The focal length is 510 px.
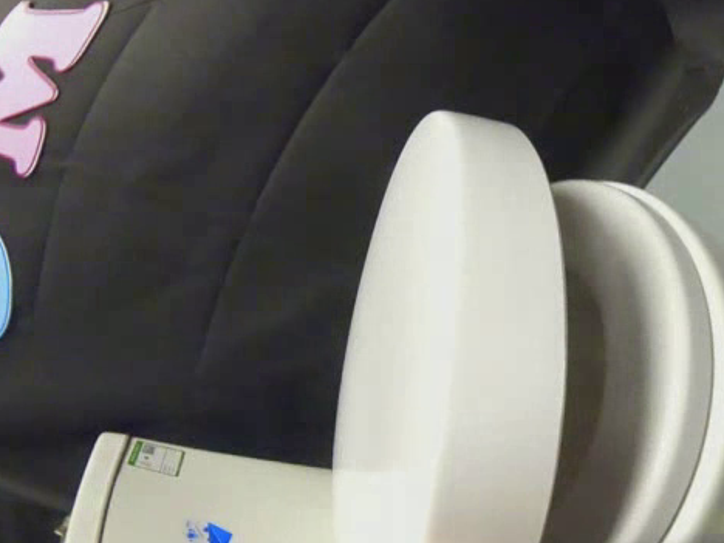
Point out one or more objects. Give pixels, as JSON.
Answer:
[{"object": "white ceramic toilet bowl", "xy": [700, 410]}]

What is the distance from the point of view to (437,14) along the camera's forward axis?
28.26 inches

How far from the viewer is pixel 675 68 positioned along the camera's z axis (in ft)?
2.57

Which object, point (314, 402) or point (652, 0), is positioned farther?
point (314, 402)

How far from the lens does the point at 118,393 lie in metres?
0.94

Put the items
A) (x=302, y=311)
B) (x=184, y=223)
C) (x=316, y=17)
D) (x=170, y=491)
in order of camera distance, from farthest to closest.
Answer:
(x=302, y=311) → (x=184, y=223) → (x=316, y=17) → (x=170, y=491)

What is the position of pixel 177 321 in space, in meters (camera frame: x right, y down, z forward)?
(-0.349, 0.084, 0.899)

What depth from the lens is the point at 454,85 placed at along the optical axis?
2.539ft

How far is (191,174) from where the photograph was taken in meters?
0.79

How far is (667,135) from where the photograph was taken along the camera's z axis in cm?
82.3

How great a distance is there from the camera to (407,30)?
72.6cm

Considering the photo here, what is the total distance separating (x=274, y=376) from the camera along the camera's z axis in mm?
975

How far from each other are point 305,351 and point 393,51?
0.62 metres

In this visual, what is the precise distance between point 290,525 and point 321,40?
743 mm

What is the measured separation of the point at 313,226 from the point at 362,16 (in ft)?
1.32

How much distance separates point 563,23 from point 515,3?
0.313ft

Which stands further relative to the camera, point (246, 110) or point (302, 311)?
point (302, 311)

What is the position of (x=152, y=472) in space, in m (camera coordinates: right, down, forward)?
(-0.255, 0.230, 0.497)
